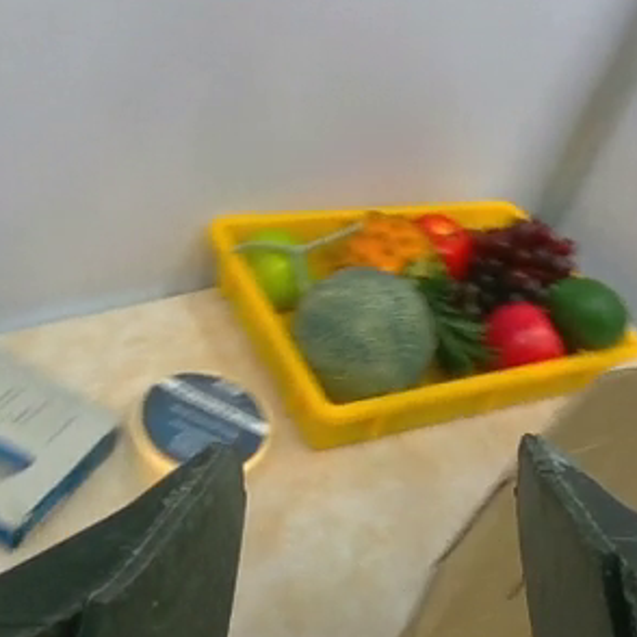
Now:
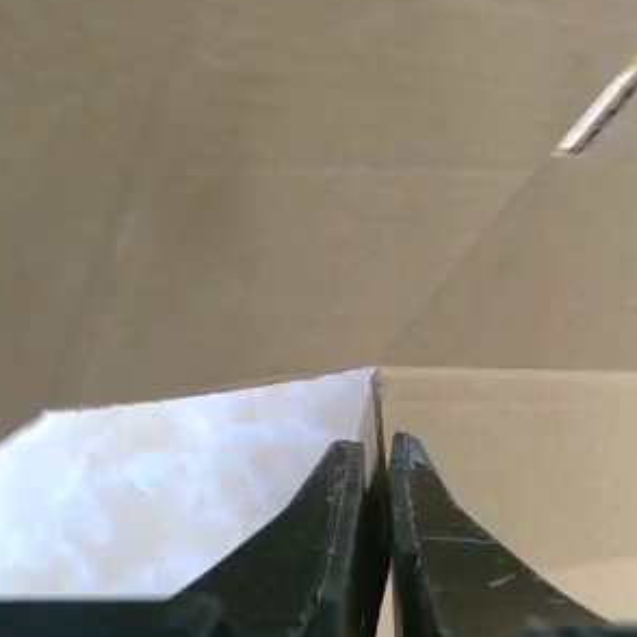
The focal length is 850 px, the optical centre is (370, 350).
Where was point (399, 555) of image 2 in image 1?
on the gripper
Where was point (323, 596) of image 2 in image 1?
on the gripper
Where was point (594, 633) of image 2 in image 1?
on the gripper
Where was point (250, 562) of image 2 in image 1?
on the gripper
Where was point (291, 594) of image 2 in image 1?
on the gripper
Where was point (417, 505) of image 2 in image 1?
on the gripper
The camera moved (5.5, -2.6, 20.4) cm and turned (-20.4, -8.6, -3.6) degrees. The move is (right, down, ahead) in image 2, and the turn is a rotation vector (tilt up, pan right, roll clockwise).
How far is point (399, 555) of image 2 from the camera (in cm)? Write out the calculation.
In image 1: it moves with the camera, so can't triangulate
Estimated depth ≈ 9.4 cm
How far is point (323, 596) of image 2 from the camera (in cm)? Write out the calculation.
In image 1: it moves with the camera, so can't triangulate
Estimated depth ≈ 8.0 cm
